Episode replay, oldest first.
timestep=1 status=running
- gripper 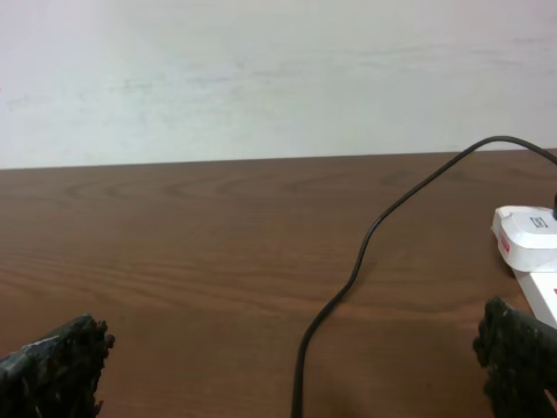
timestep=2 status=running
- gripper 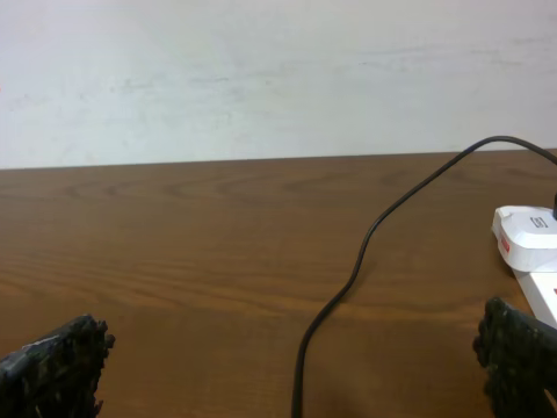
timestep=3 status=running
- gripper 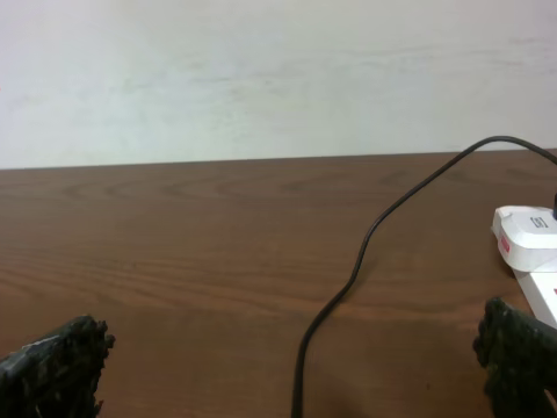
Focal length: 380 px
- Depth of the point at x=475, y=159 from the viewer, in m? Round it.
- 0.54 m
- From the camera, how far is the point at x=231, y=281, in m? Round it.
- 0.38 m
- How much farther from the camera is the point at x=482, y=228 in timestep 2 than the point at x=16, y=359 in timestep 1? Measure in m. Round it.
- 0.33 m
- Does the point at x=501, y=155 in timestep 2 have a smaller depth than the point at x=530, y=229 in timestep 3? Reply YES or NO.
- NO
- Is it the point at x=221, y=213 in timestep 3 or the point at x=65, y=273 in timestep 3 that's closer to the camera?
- The point at x=65, y=273 in timestep 3
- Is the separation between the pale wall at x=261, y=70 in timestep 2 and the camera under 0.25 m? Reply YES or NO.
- NO
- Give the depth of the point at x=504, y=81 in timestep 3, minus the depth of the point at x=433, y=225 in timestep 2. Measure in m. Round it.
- 0.08 m
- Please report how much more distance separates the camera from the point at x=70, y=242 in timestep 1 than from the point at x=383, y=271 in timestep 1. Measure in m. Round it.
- 0.13 m
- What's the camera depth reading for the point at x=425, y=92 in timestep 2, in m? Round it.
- 0.53 m
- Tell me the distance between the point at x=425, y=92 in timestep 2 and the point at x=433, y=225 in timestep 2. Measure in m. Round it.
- 0.22 m
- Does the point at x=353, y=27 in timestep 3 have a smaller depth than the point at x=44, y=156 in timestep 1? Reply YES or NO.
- YES
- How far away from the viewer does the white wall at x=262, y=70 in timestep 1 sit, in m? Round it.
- 0.57 m
